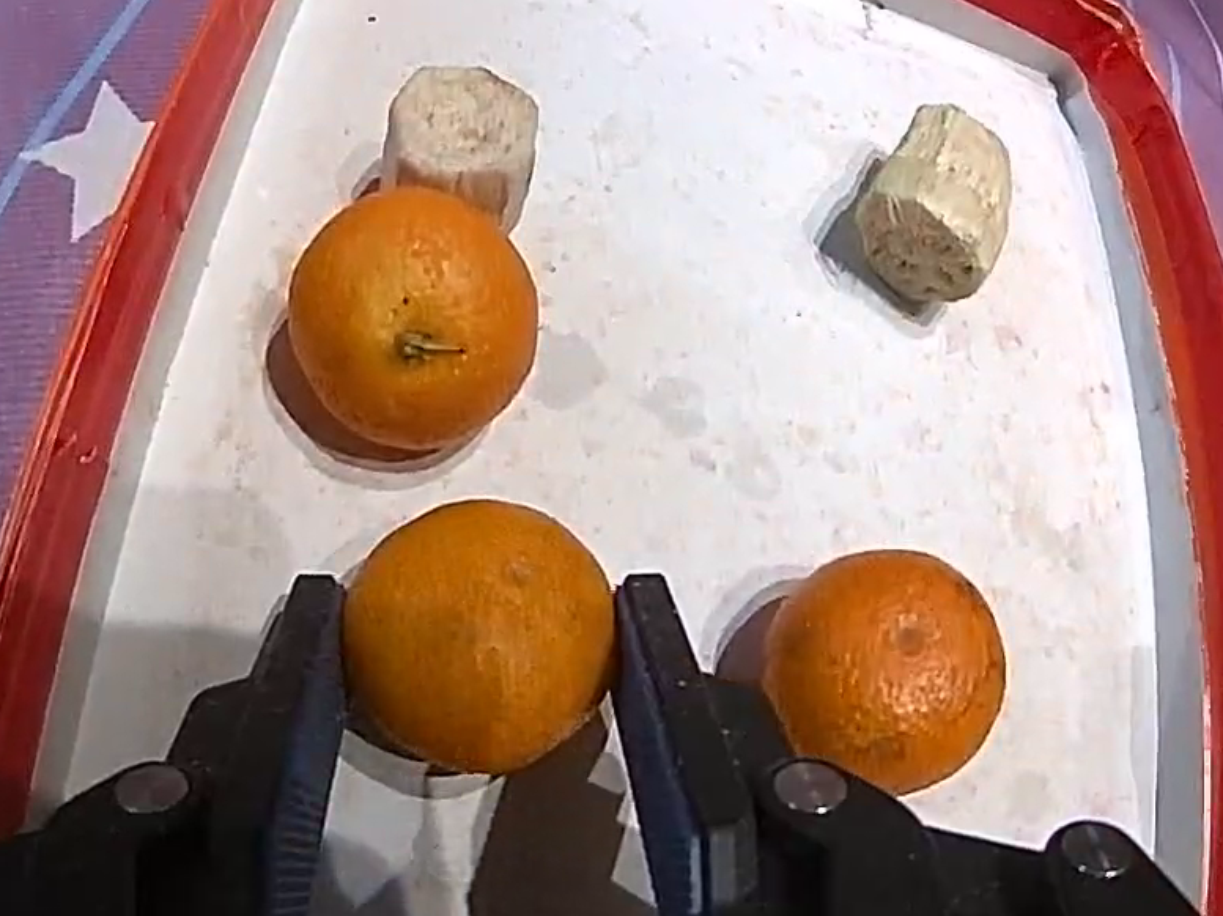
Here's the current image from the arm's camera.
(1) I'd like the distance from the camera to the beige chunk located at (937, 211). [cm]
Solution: The z-distance from the camera to the beige chunk located at (937, 211) is 15.4 centimeters.
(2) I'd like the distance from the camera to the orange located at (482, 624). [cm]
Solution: The z-distance from the camera to the orange located at (482, 624) is 10.4 centimeters.
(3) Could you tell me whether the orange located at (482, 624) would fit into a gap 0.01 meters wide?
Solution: no
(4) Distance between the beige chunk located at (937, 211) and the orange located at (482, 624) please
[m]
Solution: A straight line from the beige chunk located at (937, 211) to the orange located at (482, 624) would be 0.109 meters long.
